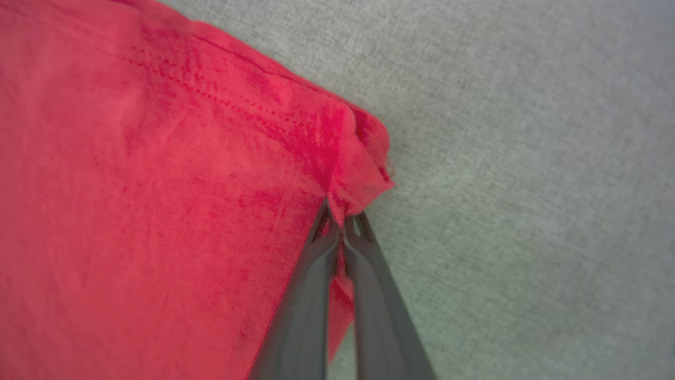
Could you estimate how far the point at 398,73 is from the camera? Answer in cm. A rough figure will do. ~11 centimeters
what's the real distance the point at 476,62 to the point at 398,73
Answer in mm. ~36 millimeters
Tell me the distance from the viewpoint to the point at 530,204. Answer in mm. ~116 millimeters
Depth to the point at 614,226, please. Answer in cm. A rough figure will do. ~12 centimeters
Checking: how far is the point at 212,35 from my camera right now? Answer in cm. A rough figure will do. ~10 centimeters
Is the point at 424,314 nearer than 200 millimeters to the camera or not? yes
